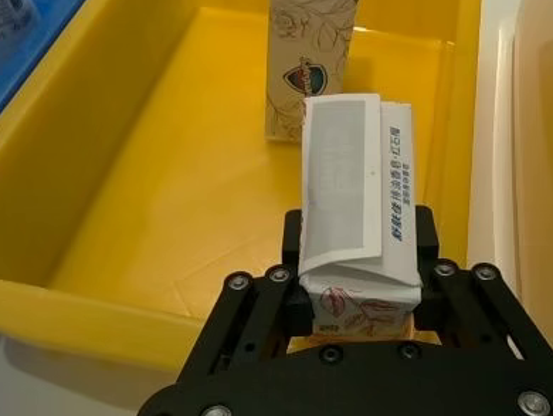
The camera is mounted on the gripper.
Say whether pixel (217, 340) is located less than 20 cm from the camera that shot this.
Yep

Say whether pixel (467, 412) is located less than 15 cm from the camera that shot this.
Yep

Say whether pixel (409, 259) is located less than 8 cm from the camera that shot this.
Nope

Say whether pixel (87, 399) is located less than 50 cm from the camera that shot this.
Yep

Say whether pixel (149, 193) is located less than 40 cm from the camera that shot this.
Yep

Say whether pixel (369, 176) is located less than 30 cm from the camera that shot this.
Yep

